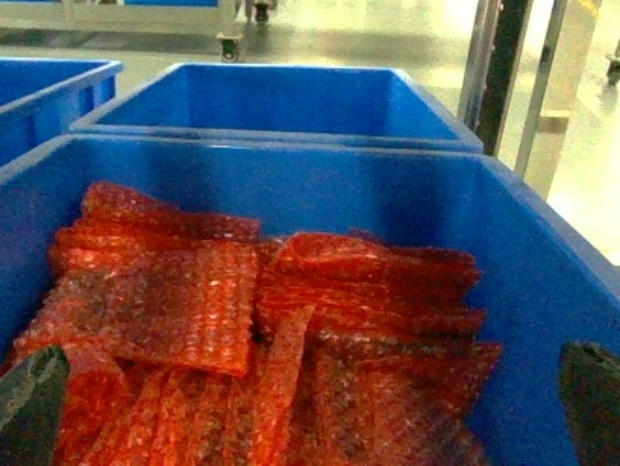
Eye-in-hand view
[request] From where the camera is, is pixel [479, 384] the more distant one compared to pixel [569, 31]? (yes/no)
[reply] no
[request] What's the distance between pixel [560, 38] and pixel [247, 252]? A rough figure will do. Reply in plain English.
[reply] About 491 mm apart.
[request] Which lies at a shorter distance from the camera: pixel [153, 369] or pixel [247, 252]? Reply in plain English.
[reply] Should be pixel [153, 369].
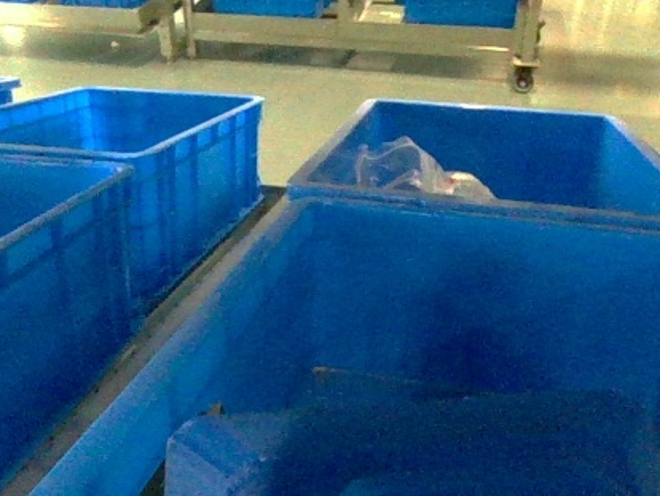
[request] From where the camera is, is pixel [208, 160] the more distant one compared to pixel [466, 394]? (yes/no)
[reply] yes
[request] What's the distance between pixel [600, 134] and pixel [590, 161]? A rough figure will do. Reply in plain English.
[reply] About 37 mm apart.
[request] Which lies at a shorter distance from the camera: pixel [600, 134] or pixel [349, 204]? Reply in plain English.
[reply] Should be pixel [349, 204].
